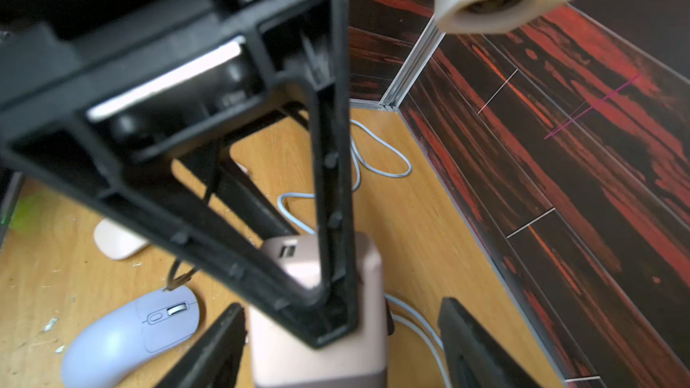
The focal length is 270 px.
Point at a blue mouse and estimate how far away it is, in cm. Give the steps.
Pixel: (157, 320)
Endpoints: (111, 312), (144, 363)
Size in the image = √((144 - 111)² + (363 - 312)²) = 61 px
True size ≈ 5.5 cm
Distance from the camera = focal length × true size / size in the image = 270 × 5.5 / 61 = 24.3 cm
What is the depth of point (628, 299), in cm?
39.1
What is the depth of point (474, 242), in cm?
56.0
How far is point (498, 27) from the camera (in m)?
0.092
